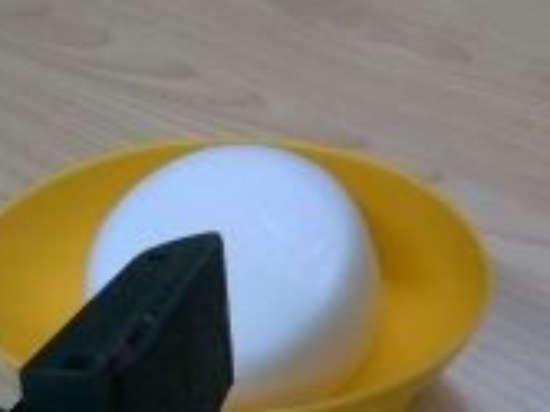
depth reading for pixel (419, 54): 0.28 metres
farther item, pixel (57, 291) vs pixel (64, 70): Pixel (64, 70)
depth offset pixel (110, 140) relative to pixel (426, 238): 0.12 metres
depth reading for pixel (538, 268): 0.21 metres
